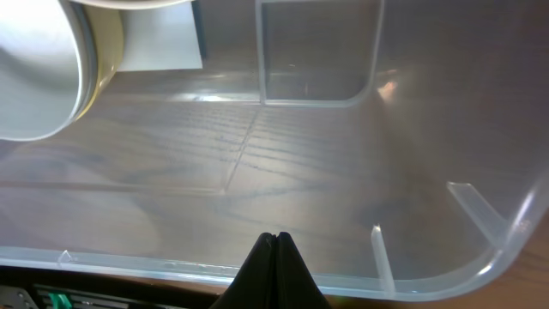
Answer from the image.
I need to know which of point (418, 12) and point (135, 136) is farther from the camera. Answer: It's point (135, 136).
Tell me the distance from the viewpoint to point (545, 114). Answer: Somewhere near 188 millimetres.
Which is nearer to the camera, would you say: point (43, 21) or point (71, 182)? Answer: Point (43, 21), by the look of it.
What distance is point (444, 53) from the camera at? Answer: Close to 175 millimetres.
What is the distance between the camera and point (331, 37)? Answer: The depth is 177 millimetres.
